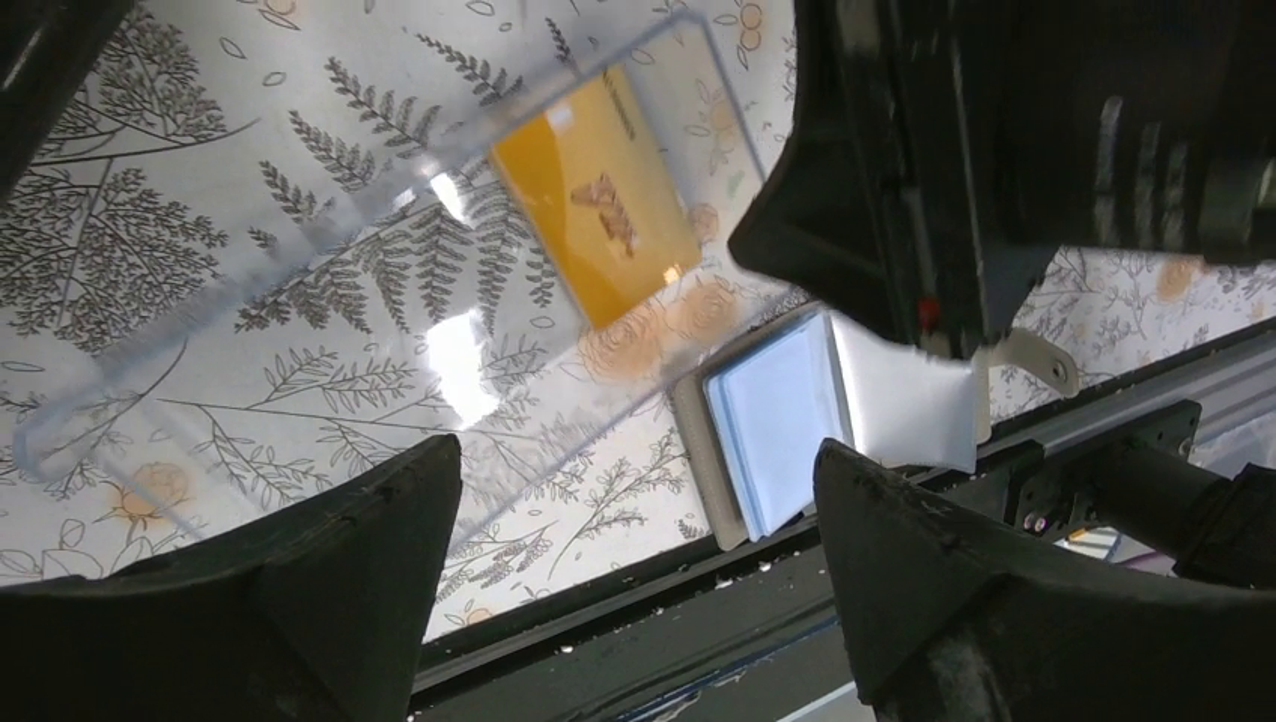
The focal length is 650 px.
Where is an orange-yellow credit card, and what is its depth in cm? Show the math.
Position in the image: (578, 158)
Edges: (552, 104), (660, 289)
Apparent span = √((660 - 552)² + (289 - 104)²) = 214 px
Actual span ≈ 8.1 cm
Depth = focal length × actual span / apparent span = 650 × 8.1 / 214 = 24.6 cm
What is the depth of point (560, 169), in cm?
23.2
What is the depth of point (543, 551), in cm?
28.6
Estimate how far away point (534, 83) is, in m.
0.223
